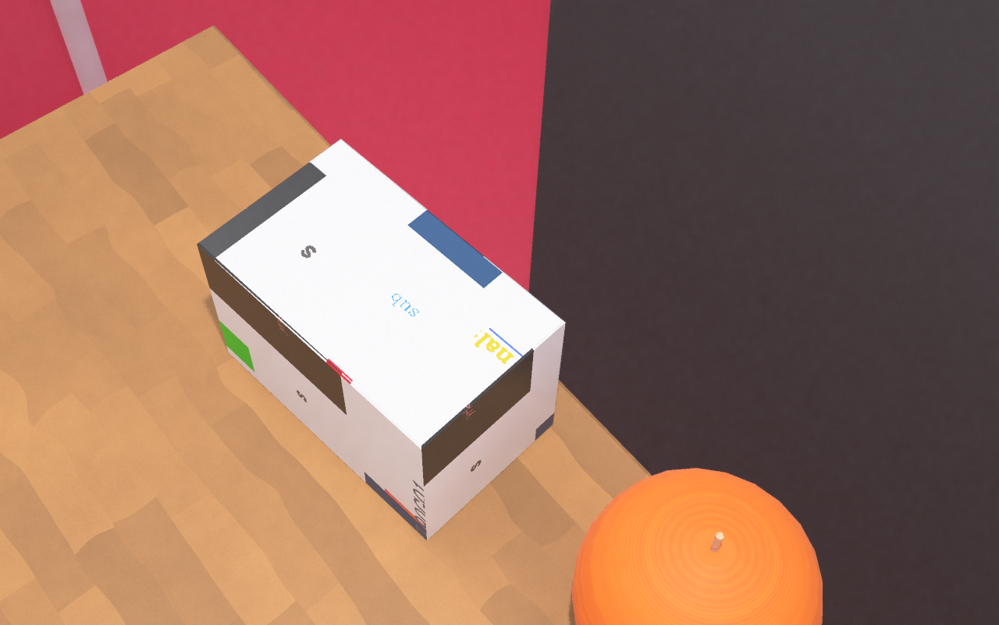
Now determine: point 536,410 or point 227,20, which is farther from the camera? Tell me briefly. Between point 536,410 and point 227,20, the object deeper in the scene is point 227,20.
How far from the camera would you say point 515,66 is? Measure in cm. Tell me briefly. Along the camera's viewing axis, point 515,66 is 162.0 cm out.
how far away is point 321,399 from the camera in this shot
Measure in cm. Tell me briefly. The depth of point 321,399 is 47.7 cm.
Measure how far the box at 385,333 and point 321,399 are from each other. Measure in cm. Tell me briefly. Going straight from the box at 385,333 to point 321,399 covers 4.4 cm.
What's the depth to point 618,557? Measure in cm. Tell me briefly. The range from the camera to point 618,557 is 41.8 cm.
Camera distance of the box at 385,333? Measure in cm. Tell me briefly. The box at 385,333 appears at a camera distance of 45.0 cm.
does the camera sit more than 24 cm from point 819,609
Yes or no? yes
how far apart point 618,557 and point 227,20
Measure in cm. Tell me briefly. Point 618,557 and point 227,20 are 136.4 cm apart.
